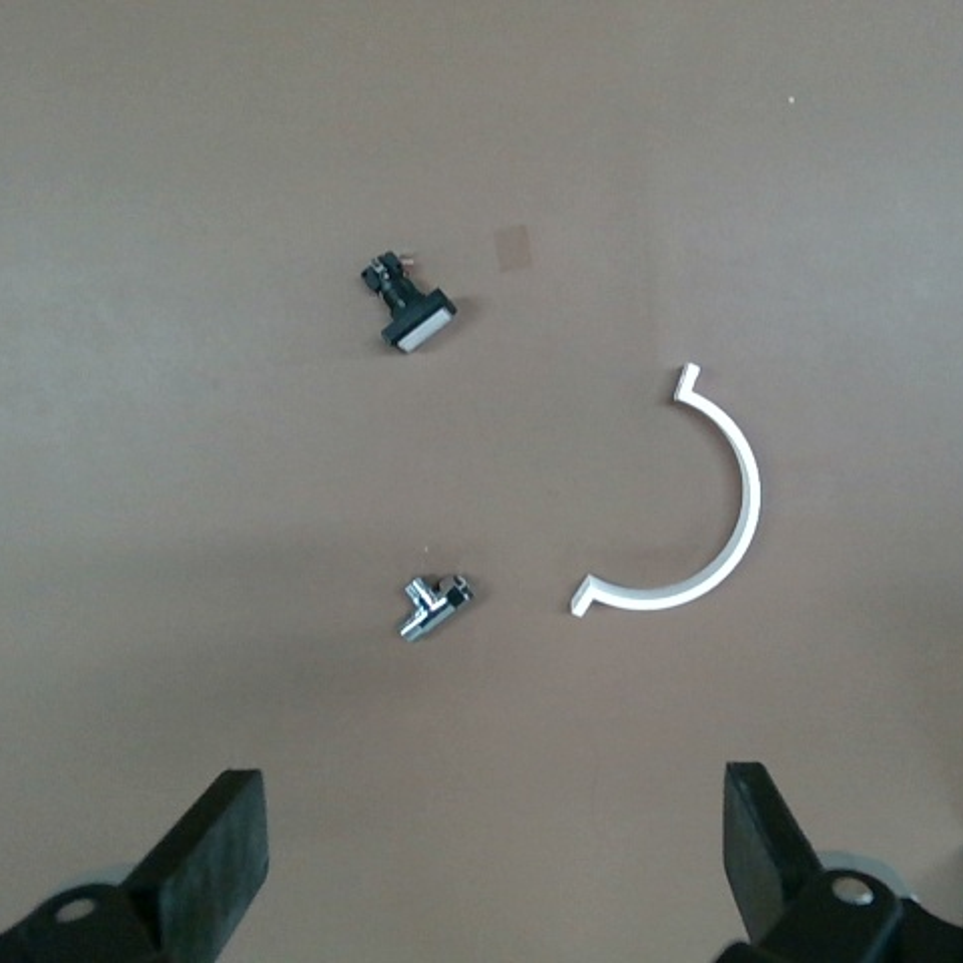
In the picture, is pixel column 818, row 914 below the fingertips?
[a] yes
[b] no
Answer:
[a] yes
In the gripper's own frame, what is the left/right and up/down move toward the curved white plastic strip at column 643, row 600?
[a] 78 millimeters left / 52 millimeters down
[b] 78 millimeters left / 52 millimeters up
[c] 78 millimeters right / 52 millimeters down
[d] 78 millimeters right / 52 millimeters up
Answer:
[c] 78 millimeters right / 52 millimeters down
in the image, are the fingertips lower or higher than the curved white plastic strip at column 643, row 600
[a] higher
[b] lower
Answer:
[b] lower
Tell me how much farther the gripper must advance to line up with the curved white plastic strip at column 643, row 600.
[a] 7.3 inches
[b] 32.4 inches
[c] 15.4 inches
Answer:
[c] 15.4 inches
